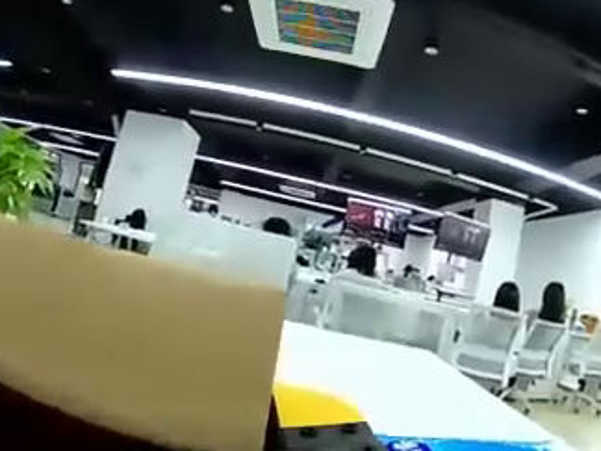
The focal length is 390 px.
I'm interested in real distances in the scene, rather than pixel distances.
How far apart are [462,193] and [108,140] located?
4.963 meters

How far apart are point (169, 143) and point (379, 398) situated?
4.649 meters

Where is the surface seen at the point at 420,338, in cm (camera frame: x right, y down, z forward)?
(38.1, 35.2, 115.2)

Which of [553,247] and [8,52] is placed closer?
[8,52]

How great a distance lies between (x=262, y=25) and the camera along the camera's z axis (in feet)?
8.525

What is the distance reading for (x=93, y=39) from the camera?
3267 millimetres

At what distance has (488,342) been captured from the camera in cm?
258.8

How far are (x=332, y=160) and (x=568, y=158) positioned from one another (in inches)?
119.87

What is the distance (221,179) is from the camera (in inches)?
189.80

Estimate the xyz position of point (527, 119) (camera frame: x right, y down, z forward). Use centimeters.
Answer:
(231.2, -99.9, 333.4)

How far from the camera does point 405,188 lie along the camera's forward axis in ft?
16.946

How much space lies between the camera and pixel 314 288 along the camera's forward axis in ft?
10.541

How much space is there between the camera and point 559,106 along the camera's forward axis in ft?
9.614

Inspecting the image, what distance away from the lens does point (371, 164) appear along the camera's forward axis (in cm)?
501.8

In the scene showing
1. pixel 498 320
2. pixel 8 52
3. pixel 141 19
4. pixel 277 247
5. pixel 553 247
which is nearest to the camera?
pixel 277 247

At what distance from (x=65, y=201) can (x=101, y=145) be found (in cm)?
88.4

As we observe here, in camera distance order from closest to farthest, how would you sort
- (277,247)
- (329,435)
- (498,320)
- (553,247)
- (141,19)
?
(329,435), (277,247), (498,320), (141,19), (553,247)

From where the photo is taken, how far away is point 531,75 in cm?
265.3

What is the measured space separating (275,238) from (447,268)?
9.533 ft

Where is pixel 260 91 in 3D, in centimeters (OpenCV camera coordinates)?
(-40.0, -142.0, 397.3)

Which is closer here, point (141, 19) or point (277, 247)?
point (277, 247)

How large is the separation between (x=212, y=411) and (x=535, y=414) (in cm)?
411.0

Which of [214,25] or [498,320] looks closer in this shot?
[498,320]
